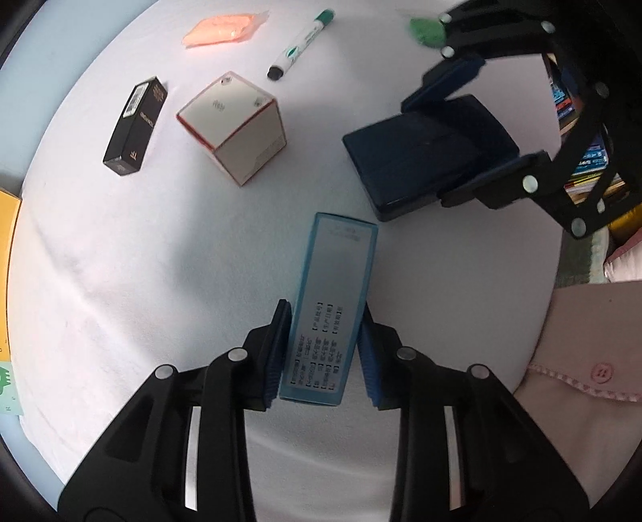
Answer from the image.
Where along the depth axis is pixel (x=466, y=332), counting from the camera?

12.4cm

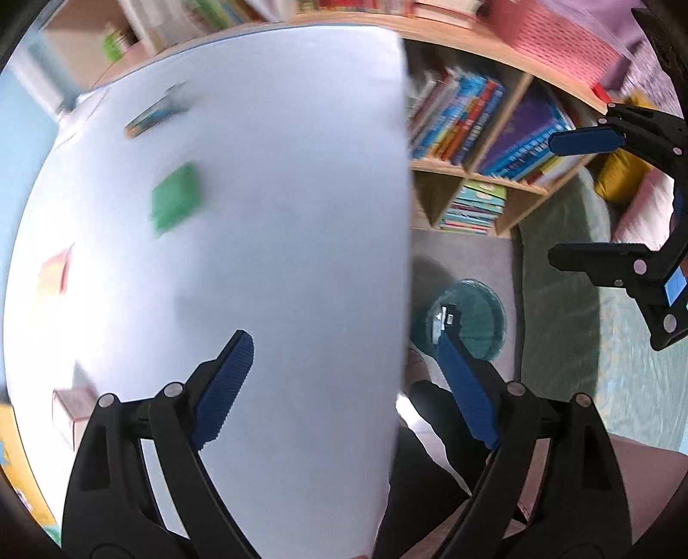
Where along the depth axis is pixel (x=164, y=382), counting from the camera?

13.6cm

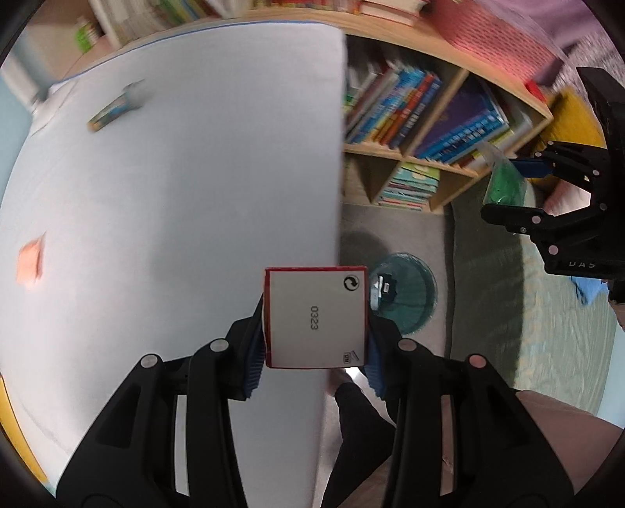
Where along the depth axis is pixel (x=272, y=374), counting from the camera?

13.9cm

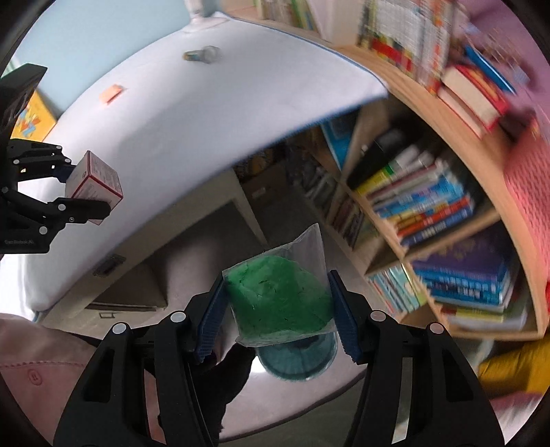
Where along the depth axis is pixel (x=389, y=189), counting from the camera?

43.7cm

